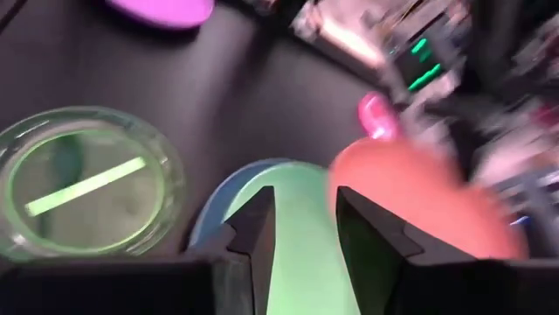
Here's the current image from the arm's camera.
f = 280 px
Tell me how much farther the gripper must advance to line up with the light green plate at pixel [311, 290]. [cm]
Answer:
around 16.1 cm
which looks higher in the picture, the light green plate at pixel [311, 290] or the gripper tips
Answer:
the gripper tips
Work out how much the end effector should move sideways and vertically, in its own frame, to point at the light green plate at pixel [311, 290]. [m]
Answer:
0.027 m to the right / 0.206 m down
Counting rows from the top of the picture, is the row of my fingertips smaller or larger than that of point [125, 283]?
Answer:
smaller
